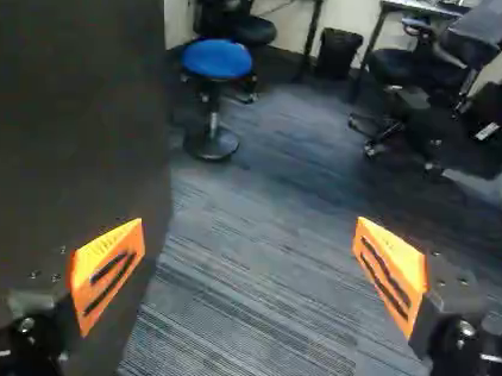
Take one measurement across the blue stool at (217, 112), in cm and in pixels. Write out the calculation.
Actual size ≈ 60.9 cm
Endpoints: (217, 39), (217, 161)
Size in the image = 161 - 39 = 122 px
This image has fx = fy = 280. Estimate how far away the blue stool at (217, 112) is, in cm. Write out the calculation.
Distance = focal length × actual size / size in the image = 280 × 60.9 / 122 = 139.8 cm
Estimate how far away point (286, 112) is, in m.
2.14
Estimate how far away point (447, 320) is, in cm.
10.8
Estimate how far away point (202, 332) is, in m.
0.92
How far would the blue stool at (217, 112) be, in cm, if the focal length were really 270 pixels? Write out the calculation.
Distance = focal length × actual size / size in the image = 270 × 60.9 / 122 = 134.8 cm
